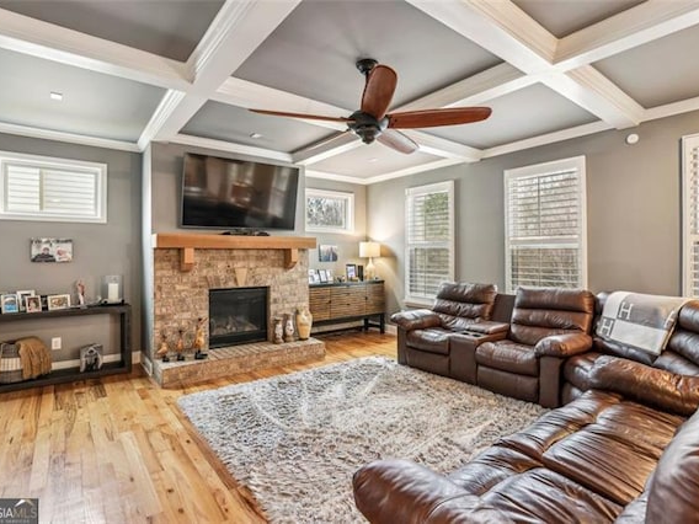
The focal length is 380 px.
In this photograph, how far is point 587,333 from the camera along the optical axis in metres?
3.44

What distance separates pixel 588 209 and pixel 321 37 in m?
3.46

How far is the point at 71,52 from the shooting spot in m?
2.44

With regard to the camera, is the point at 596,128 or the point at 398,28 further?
the point at 596,128

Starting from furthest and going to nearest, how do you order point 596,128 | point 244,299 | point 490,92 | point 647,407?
point 244,299
point 596,128
point 490,92
point 647,407

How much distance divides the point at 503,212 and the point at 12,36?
4901mm

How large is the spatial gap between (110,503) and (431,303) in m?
4.68

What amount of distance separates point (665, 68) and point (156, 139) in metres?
4.77

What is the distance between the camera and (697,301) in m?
2.84

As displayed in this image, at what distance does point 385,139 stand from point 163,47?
1.71 meters

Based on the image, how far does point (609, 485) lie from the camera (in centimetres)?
145

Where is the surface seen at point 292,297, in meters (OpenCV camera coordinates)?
(-0.79, 0.48, 5.28)

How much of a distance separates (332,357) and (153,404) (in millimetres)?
2192

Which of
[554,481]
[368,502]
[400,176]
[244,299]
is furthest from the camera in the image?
[400,176]

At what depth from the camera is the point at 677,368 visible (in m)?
2.60

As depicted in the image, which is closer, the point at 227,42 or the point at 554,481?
the point at 554,481

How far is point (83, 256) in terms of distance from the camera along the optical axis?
4445 mm

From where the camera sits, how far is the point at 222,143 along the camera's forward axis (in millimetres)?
4714

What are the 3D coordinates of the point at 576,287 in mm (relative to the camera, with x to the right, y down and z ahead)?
(2619, 291, 4356)

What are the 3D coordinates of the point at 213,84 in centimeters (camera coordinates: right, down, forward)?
(-102, -133, 287)

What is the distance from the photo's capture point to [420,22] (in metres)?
2.32

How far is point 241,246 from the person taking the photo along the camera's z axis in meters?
4.67

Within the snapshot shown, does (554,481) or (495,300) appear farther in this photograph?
(495,300)
